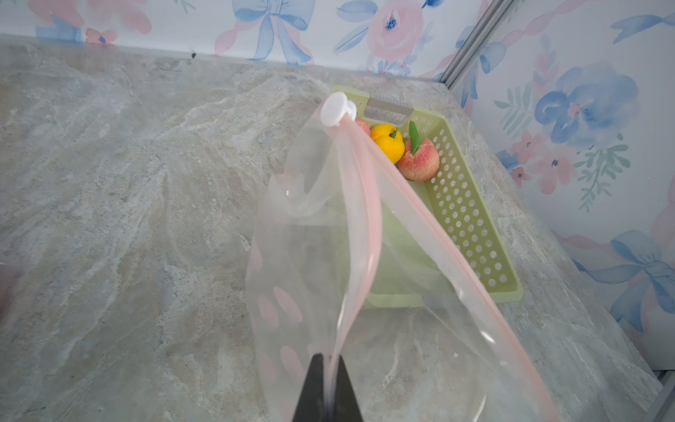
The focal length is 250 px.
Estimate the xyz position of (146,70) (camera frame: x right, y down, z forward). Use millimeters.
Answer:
(-281, -193, 371)

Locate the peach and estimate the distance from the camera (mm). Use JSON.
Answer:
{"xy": [418, 161], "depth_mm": 414}

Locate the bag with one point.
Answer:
(363, 240)

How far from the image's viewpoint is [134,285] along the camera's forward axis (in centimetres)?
23.7

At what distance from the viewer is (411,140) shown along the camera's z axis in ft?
1.38

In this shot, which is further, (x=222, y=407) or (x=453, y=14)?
(x=453, y=14)

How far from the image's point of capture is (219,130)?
0.36 meters

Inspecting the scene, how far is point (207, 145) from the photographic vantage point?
34.4 cm

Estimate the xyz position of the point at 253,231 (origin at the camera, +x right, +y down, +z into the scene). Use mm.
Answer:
(-103, 24, 307)

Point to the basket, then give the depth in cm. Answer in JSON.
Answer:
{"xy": [470, 209], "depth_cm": 38.0}

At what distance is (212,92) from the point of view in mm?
395

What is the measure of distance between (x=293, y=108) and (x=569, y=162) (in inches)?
22.37

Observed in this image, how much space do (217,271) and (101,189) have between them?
0.497ft

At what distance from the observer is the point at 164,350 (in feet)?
0.73

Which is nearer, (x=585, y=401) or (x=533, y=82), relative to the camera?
(x=585, y=401)

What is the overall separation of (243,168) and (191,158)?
0.06 metres

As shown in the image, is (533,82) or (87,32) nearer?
(87,32)

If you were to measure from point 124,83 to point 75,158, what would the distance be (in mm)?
133

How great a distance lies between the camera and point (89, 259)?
233mm

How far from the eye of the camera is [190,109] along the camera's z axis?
0.36 m
